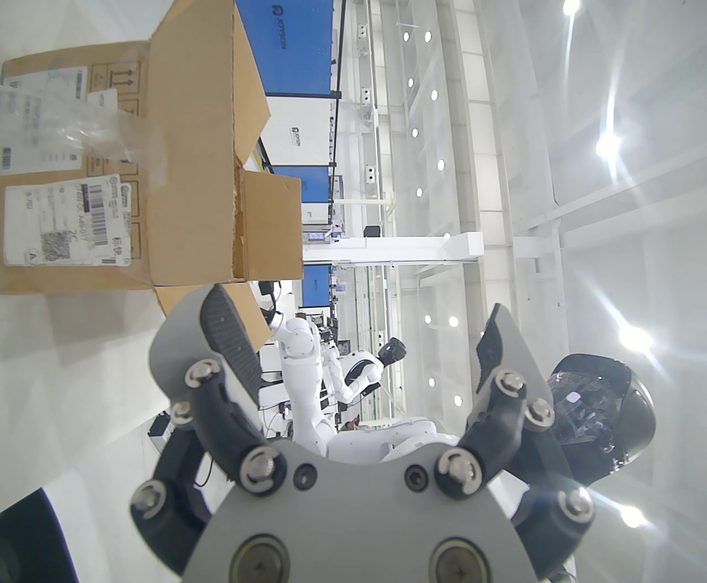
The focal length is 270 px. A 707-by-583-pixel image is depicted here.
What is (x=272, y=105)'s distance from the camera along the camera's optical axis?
281.3 centimetres

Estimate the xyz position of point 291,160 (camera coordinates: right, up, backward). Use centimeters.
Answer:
(-102.9, 191.6, -381.6)

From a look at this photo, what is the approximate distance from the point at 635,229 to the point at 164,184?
16.258 feet

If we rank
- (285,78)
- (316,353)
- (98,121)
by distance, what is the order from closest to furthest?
(98,121) → (316,353) → (285,78)

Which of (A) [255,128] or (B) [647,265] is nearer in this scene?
(A) [255,128]

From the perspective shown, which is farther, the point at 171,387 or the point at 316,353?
the point at 316,353

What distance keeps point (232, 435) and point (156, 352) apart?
0.040 m

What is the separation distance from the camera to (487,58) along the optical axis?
493.9cm

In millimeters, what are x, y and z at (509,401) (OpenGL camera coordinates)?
(43, -32, -76)

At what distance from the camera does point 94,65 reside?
20.3 cm

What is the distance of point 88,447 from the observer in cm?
32.1

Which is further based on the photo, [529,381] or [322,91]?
[322,91]

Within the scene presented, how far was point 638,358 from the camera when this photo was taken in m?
3.341

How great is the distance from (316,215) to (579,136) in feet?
15.269

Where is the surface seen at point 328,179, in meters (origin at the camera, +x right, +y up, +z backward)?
(-0.538, 1.817, -4.254)

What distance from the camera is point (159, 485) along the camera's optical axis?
6.5cm

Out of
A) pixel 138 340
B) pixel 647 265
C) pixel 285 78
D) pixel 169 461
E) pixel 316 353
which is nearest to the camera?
pixel 169 461

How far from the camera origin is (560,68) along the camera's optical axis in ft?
12.354

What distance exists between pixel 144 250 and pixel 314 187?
4.680 meters

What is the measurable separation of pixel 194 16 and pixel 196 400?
28.6cm

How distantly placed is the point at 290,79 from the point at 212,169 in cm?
310.4

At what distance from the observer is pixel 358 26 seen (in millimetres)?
5936

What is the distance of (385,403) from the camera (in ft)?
22.872
